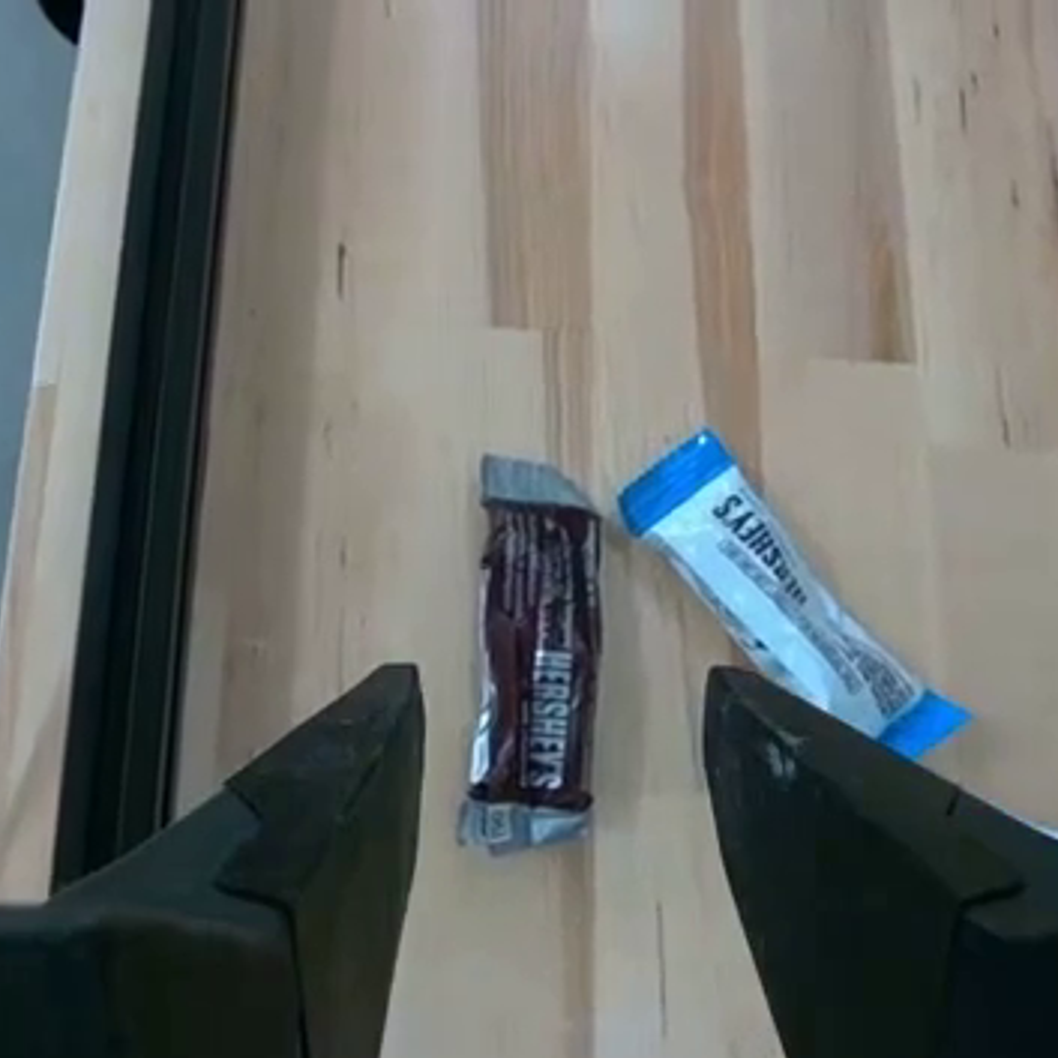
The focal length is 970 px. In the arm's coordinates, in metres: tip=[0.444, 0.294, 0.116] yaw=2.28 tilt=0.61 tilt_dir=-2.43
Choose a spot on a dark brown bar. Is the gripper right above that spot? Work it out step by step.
Dark brown bar: pixel (534, 651)
Where the gripper would land: (534, 761)
Offset right in the picture ≈ 0.000 m
Offset up in the picture ≈ 0.025 m
Picture right, in the arm's axes = (cos(yaw), sin(yaw)) = (cos(2.28), sin(2.28)) = (-0.651, 0.759)
Picture up, in the arm's axes = (-sin(yaw), cos(yaw)) = (-0.759, -0.651)
Move = offset right · picture right + offset up · picture up = 0.000 · (-0.651, 0.759) + 0.025 · (-0.759, -0.651) = (-0.019, -0.016) m
Goal = tip + move = (0.444, 0.294) + (-0.019, -0.016) = (0.425, 0.278) m
Length of the move = √((-0.019)² + (-0.016)²) = 0.025 m
Lined up (within 0.02 m)? 0.025 ≥ 0.02, so no
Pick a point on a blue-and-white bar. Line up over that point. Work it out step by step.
Blue-and-white bar: pixel (786, 588)
Where the gripper would land: (534, 761)
Offset right in the picture ≈ 0.058 m
Offset up in the picture ≈ 0.038 m
Picture right, in the arm's axes = (cos(yaw), sin(yaw)) = (cos(2.28), sin(2.28)) = (-0.651, 0.759)
Picture up, in the arm's axes = (-sin(yaw), cos(yaw)) = (-0.759, -0.651)
Move = offset right · picture right + offset up · picture up = 0.058 · (-0.651, 0.759) + 0.038 · (-0.759, -0.651) = (-0.067, 0.019) m
Goal = tip + move = (0.444, 0.294) + (-0.067, 0.019) = (0.377, 0.313) m
Length of the move = √((-0.067)² + 0.019²) = 0.070 m
Lined up before the move (within 0.02 m)? 0.070 ≥ 0.02, so no
